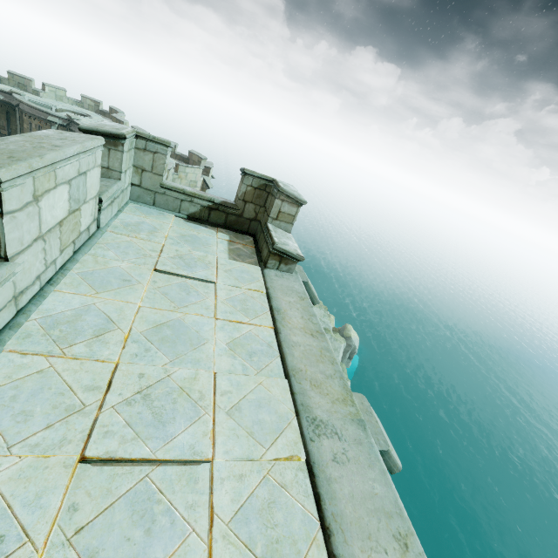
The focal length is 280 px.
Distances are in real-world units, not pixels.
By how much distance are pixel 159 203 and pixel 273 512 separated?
5609 millimetres

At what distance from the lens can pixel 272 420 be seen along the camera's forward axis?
2.69 meters

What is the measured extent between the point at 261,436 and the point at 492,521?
56.5 m

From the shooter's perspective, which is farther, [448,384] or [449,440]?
[448,384]

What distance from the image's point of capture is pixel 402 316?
244 feet

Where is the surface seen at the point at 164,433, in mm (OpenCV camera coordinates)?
(-921, 1243, 2240)

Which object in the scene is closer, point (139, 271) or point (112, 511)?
point (112, 511)

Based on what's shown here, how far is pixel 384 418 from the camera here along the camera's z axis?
4103 centimetres

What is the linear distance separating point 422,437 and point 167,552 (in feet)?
160

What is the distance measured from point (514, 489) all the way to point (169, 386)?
195ft

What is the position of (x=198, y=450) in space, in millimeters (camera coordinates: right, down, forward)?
(-644, 1367, 2227)

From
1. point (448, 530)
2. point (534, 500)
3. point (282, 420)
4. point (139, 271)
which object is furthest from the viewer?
point (534, 500)

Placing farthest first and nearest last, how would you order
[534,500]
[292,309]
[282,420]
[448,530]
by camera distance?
[534,500], [448,530], [292,309], [282,420]

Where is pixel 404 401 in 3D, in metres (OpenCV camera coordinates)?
(19.73, 19.32, 44.00)

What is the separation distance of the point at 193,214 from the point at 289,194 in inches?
84.6

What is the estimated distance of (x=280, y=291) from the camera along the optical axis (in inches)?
187

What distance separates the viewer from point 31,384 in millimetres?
2223

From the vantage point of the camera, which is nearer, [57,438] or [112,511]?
[112,511]

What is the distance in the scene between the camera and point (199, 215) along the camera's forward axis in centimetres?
614

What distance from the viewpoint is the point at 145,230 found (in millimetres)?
4938

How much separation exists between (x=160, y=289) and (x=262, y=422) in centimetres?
223

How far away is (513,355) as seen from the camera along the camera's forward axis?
257 ft

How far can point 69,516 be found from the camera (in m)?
1.69
